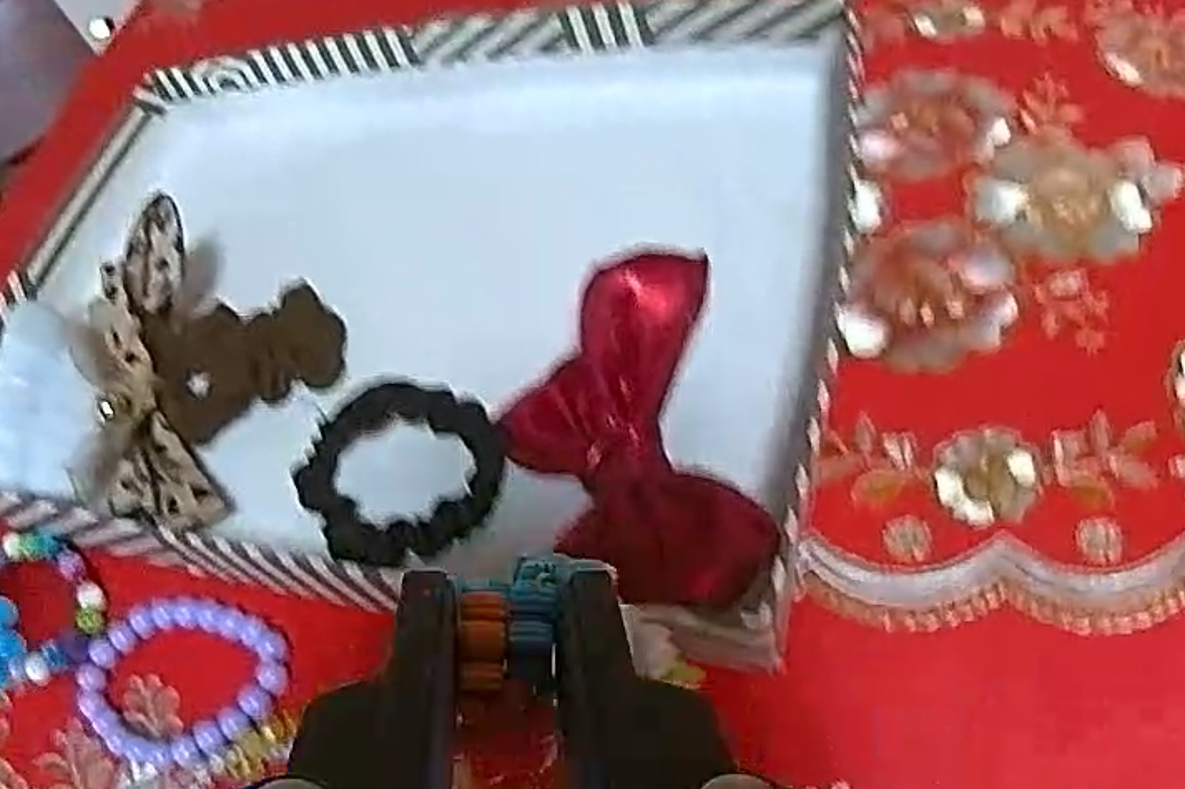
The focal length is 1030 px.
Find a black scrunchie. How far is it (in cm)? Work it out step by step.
Location: (386, 406)
Opposite edges: (320, 519), (490, 417)
Span in the image = √((490 - 320)² + (519 - 417)²) = 198 px
Real span ≈ 5.9 cm
Depth = focal length · real span / span in the image = 1030 · 5.9 / 198 = 30.7 cm
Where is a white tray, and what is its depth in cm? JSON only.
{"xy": [441, 180], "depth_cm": 39.1}
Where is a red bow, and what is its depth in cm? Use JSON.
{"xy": [682, 540], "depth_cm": 23.9}
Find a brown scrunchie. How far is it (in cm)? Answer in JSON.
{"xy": [220, 359], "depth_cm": 35.3}
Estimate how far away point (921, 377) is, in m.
0.272
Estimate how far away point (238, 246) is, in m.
0.412
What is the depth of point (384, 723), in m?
0.089
